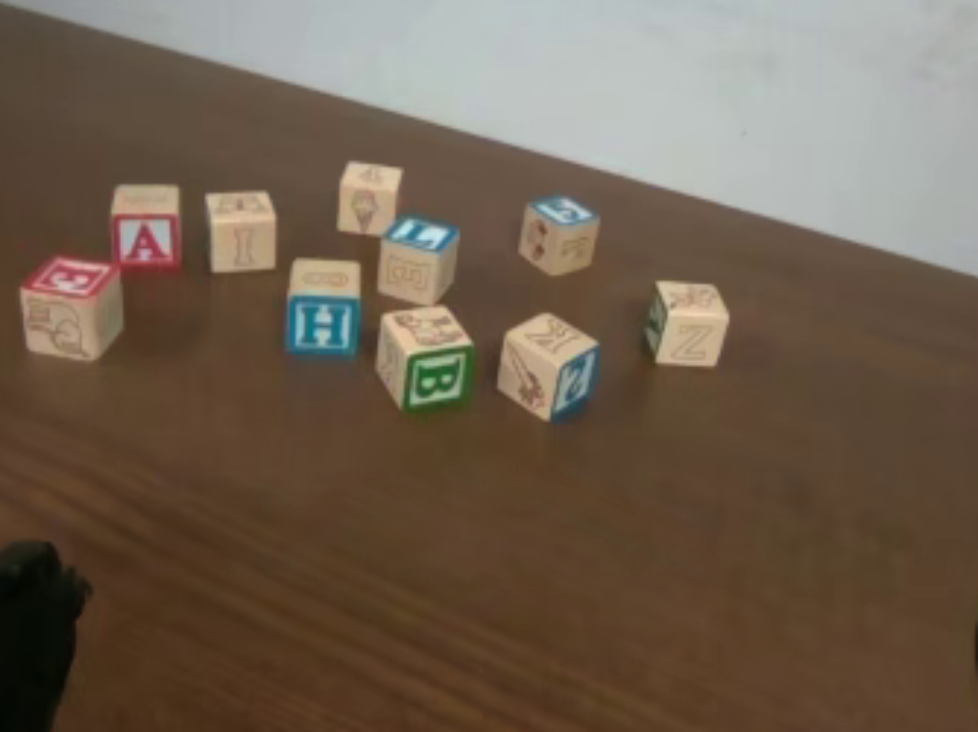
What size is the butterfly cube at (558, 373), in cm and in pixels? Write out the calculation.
True size ≈ 4.6 cm
Opposite edges: (505, 341), (593, 394)
Apparent size = √((593 - 505)² + (394 - 341)²) = 103 px
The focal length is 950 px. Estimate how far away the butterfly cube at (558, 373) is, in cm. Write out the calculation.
Distance = focal length × true size / apparent size = 950 × 4.6 / 103 = 42.4 cm
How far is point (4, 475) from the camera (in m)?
0.33
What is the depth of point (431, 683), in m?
0.28
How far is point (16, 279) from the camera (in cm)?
43.8
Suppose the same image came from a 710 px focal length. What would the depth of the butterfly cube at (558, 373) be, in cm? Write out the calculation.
Distance = focal length × true size / apparent size = 710 × 4.6 / 103 = 31.7 cm
